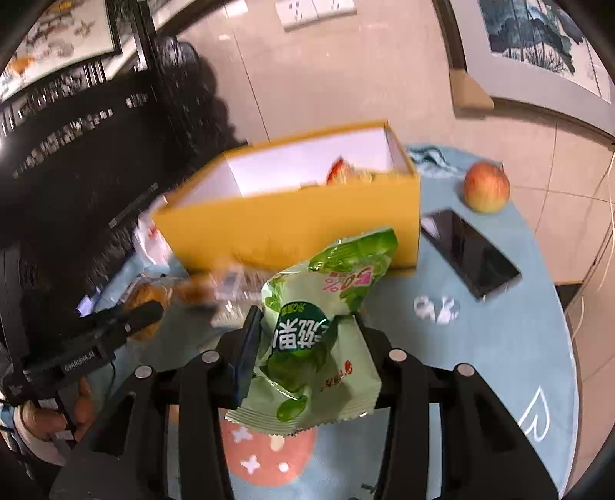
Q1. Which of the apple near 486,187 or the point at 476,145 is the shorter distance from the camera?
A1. apple near 486,187

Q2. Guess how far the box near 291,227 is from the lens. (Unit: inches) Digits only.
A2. 9.0

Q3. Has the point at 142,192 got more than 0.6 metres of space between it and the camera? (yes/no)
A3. no

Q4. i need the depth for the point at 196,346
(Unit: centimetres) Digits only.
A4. 24.3

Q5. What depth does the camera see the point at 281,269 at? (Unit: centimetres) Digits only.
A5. 27.7

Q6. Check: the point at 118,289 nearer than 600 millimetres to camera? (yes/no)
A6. yes

